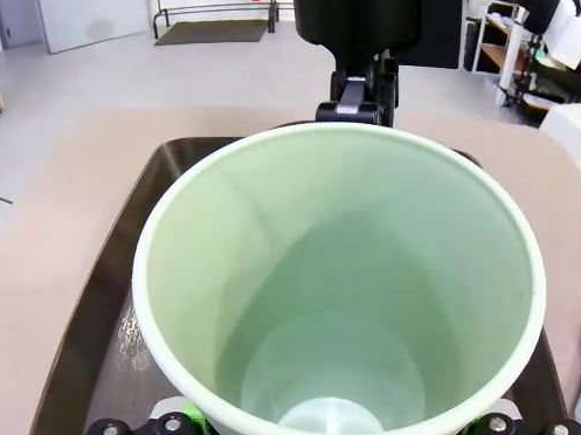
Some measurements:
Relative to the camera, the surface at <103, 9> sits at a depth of 10.6 feet.
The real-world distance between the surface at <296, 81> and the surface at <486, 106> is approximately 3.9 feet.
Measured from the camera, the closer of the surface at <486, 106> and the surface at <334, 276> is the surface at <334, 276>.
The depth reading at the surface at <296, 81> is 8.3 feet.
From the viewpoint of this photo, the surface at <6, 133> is 7.5 feet away.
